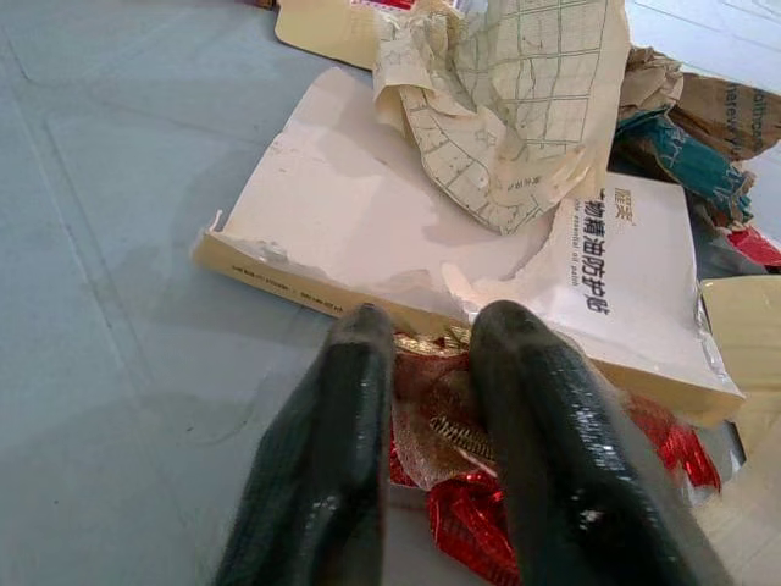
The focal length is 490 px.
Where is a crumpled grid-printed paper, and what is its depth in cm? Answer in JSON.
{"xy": [525, 109], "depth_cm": 15.3}
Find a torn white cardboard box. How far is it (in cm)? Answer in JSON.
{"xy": [366, 232], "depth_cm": 13.5}
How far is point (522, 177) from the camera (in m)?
0.151
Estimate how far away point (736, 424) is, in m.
0.125
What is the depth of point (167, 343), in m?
0.112
